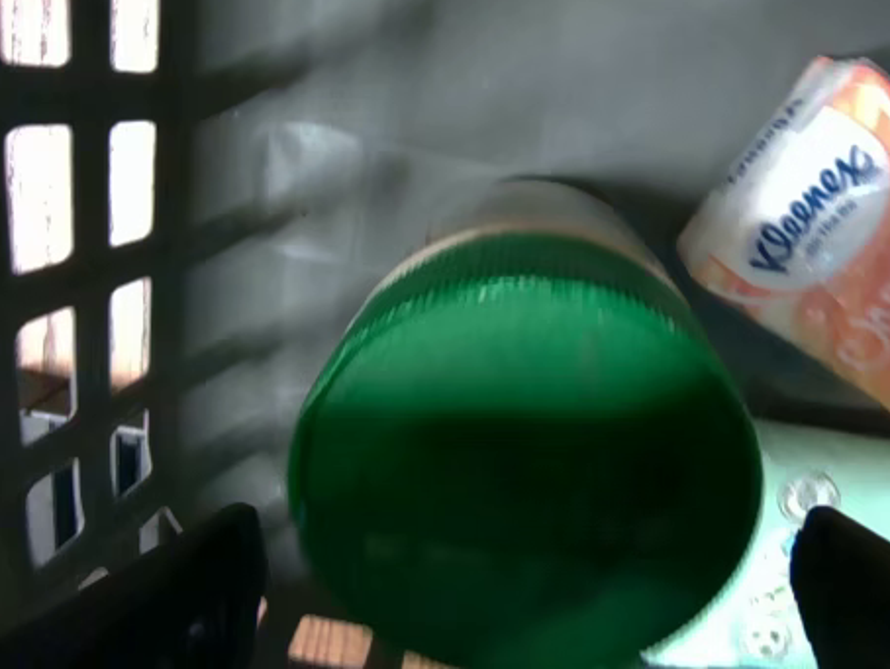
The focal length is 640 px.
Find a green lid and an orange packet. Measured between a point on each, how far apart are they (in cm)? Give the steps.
Green lid: pixel (526, 456), depth ≈ 8.3 cm
Orange packet: pixel (869, 238), depth ≈ 12.9 cm
Offset in the image plane ≈ 7.8 cm
Depth offset = 12.9 - 8.3 = 4.6 cm
Distance = sqrt(offset in the image plane^2 + depth offset^2) = sqrt(7.8^2 + 4.6^2) = 9.1 cm
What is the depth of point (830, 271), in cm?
13.1
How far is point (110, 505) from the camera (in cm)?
14.7
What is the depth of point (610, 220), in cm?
13.3
